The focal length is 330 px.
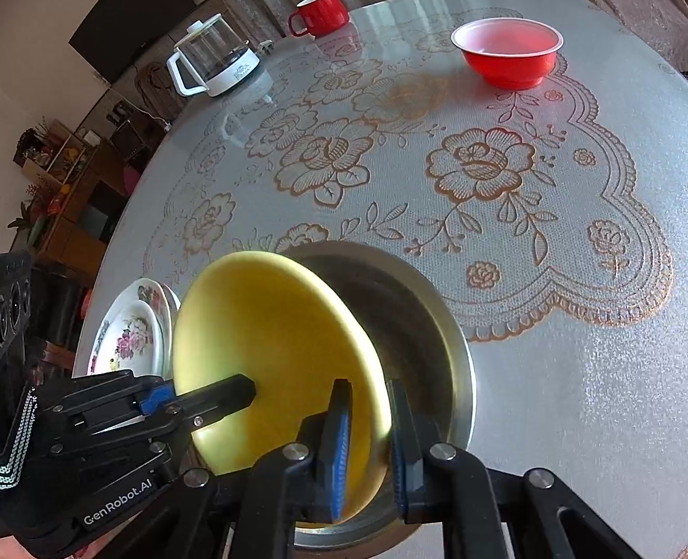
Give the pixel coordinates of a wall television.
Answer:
[131,13]

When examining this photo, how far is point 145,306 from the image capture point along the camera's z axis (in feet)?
0.921

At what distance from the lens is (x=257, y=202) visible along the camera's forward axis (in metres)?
0.331

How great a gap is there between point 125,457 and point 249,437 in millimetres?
68

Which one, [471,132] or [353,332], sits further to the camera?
[471,132]

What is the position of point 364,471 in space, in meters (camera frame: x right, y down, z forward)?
(0.006, 0.061, 0.090)

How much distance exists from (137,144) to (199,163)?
238.4 centimetres

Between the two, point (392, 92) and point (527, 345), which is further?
point (392, 92)

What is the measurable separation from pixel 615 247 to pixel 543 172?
0.081 m

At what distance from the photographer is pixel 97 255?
219.7cm

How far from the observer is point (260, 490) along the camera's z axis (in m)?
0.060

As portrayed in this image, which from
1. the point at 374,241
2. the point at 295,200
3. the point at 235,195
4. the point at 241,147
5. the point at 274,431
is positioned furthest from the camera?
the point at 241,147

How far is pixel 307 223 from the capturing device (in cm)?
28.3

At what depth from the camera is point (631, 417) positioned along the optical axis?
11.6 cm

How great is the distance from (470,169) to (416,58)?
237 millimetres

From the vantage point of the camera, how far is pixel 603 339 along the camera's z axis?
14.3 centimetres

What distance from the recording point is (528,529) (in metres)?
0.048

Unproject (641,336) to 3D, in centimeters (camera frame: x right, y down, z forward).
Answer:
(17.8, 3.0, 13.1)
